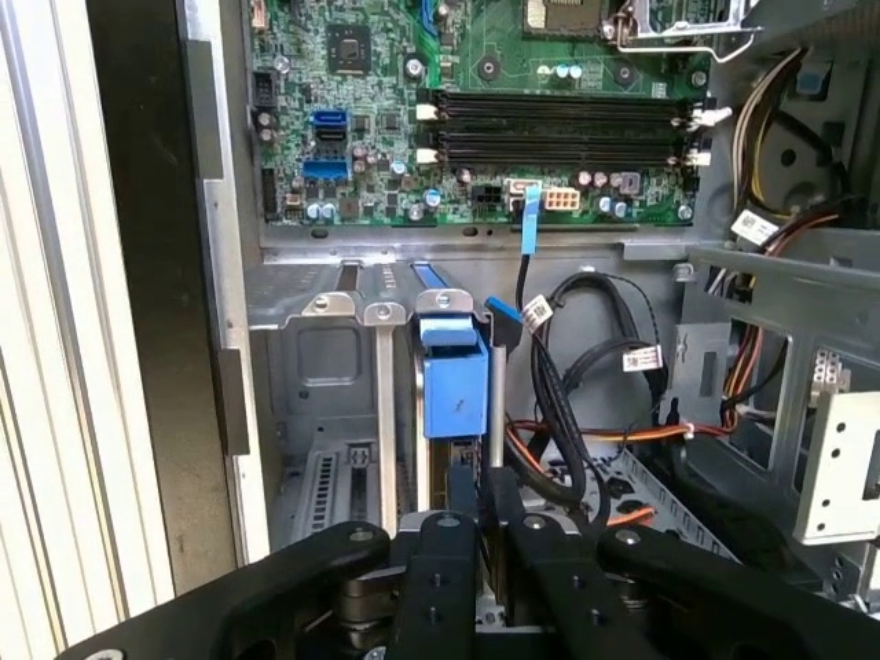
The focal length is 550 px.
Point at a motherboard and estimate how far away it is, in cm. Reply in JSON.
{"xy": [407, 113], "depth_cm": 28.3}
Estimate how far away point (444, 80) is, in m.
0.281
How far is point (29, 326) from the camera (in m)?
0.302
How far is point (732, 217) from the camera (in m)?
0.333
